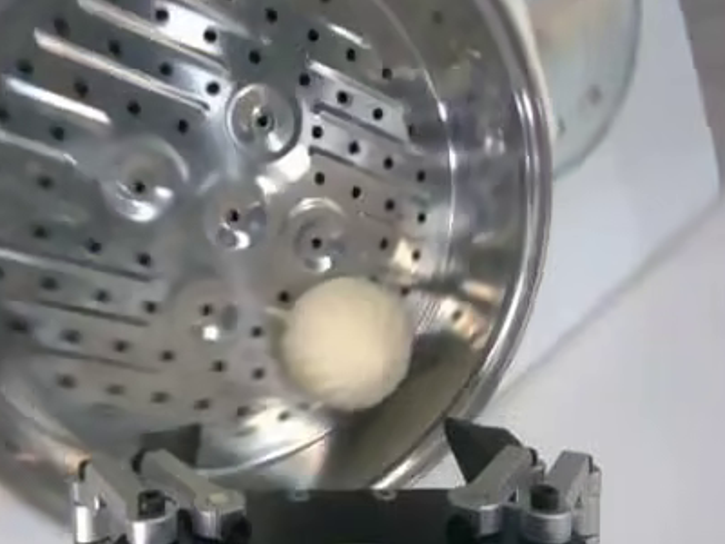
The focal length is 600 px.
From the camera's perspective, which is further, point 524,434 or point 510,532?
point 524,434

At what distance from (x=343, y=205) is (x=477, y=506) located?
21.6cm

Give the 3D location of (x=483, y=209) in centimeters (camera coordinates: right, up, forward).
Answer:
(6.8, 3.5, 35.3)

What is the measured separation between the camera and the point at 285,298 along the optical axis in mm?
334

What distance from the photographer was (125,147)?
0.923 ft

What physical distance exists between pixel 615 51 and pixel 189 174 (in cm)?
50.8

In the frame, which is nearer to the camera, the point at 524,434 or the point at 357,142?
the point at 357,142

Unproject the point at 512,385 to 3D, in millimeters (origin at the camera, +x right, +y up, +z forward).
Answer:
(156, -120, 645)

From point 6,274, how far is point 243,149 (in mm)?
132

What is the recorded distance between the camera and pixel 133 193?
0.286m

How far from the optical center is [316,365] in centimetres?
32.6

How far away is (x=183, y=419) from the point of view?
318 millimetres

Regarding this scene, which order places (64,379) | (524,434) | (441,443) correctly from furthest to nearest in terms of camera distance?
1. (524,434)
2. (441,443)
3. (64,379)

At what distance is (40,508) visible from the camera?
220mm

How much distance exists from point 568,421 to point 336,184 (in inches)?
14.57

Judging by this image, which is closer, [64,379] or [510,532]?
[510,532]

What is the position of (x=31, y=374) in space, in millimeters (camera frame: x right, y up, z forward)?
(-161, -50, 274)

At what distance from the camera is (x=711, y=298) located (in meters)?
0.639

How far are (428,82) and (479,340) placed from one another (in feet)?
0.491

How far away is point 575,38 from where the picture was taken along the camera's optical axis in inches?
23.79

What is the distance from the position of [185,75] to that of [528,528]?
0.822ft

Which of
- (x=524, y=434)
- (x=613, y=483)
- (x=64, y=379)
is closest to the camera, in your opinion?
(x=64, y=379)

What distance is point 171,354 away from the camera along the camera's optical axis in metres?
0.310
